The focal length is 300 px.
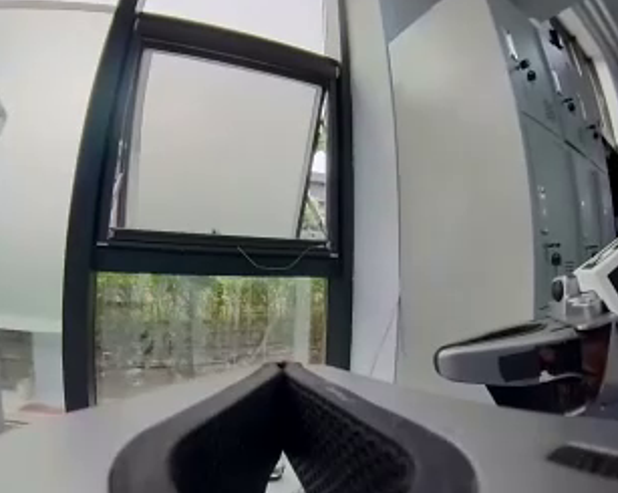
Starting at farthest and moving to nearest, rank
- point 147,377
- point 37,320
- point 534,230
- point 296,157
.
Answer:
point 296,157
point 147,377
point 37,320
point 534,230

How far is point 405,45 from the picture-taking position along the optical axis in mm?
894

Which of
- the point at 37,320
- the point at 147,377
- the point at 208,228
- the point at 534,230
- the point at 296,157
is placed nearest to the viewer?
the point at 534,230

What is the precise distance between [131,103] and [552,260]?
134.1 cm

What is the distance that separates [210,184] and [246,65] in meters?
0.508

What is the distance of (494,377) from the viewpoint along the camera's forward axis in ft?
0.667

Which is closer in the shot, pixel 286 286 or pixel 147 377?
pixel 147 377

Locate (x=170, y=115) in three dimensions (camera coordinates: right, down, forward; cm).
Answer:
(-52.1, -49.5, 101.2)

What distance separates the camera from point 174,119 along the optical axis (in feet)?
3.347

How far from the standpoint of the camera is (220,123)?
3.615 feet

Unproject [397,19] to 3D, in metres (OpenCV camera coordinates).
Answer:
(0.379, -0.902, 1.023)

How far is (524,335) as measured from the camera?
0.212 meters

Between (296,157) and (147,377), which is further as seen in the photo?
(296,157)

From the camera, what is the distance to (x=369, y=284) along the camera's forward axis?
42.30 inches

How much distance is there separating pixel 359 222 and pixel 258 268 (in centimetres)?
41.5

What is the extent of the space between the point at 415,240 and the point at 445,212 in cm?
13.3

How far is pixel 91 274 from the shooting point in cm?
75.5

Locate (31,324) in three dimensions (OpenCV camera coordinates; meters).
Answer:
(-0.863, 0.270, 0.726)

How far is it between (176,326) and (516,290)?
3.264 ft

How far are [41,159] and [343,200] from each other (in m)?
1.081

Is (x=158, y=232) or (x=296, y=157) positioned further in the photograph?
(x=296, y=157)

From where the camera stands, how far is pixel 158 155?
1.012 meters

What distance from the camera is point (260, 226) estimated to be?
4.008ft
